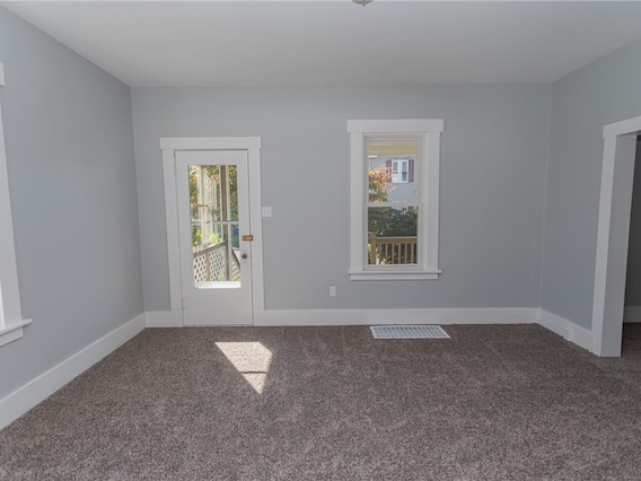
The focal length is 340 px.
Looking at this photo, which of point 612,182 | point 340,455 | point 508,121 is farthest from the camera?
point 508,121

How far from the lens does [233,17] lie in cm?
226

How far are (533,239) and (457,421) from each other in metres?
2.50

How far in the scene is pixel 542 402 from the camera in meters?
2.32

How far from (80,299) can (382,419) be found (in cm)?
253

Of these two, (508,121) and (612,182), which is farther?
(508,121)

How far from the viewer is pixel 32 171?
91.4 inches

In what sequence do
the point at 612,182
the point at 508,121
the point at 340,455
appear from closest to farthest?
1. the point at 340,455
2. the point at 612,182
3. the point at 508,121

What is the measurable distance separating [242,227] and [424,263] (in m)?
2.07

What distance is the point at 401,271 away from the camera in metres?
3.83

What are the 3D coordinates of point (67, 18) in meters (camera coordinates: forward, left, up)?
(2.26, 1.68, 1.47)

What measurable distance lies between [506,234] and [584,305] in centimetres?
98

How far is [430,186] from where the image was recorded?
3.69 metres

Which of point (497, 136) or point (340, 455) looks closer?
point (340, 455)

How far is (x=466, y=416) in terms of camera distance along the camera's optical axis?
218 cm

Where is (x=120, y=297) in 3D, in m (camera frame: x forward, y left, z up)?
(3.37, 1.98, -0.56)

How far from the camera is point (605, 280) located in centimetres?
293

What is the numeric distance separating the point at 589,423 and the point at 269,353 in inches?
92.6

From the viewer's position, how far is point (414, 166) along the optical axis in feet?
12.4

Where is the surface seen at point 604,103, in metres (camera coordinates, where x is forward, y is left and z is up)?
(2.92, -2.42, 1.17)

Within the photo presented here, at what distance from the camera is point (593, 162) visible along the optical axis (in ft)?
10.1

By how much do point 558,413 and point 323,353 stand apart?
176 cm
